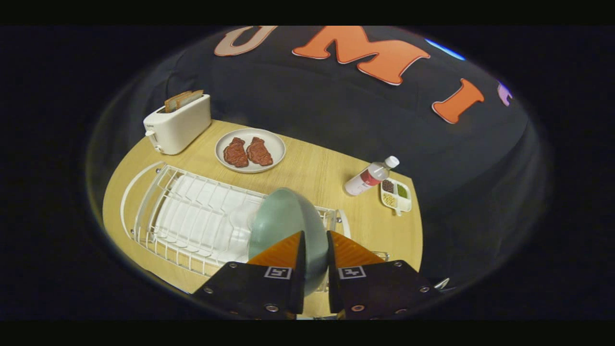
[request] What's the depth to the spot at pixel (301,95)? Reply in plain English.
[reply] Seen from the camera, the spot at pixel (301,95) lies at a depth of 16.7 inches.
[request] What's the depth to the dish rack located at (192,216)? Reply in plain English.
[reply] Seen from the camera, the dish rack located at (192,216) lies at a depth of 10.3 inches.
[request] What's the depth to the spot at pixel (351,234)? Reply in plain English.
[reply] Seen from the camera, the spot at pixel (351,234) lies at a depth of 15.7 inches.
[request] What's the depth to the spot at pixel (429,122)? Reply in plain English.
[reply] Seen from the camera, the spot at pixel (429,122) lies at a depth of 16.4 inches.
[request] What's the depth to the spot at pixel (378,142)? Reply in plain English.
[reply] Seen from the camera, the spot at pixel (378,142) lies at a depth of 21.6 inches.
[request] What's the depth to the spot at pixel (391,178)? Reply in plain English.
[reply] Seen from the camera, the spot at pixel (391,178) lies at a depth of 24.0 inches.
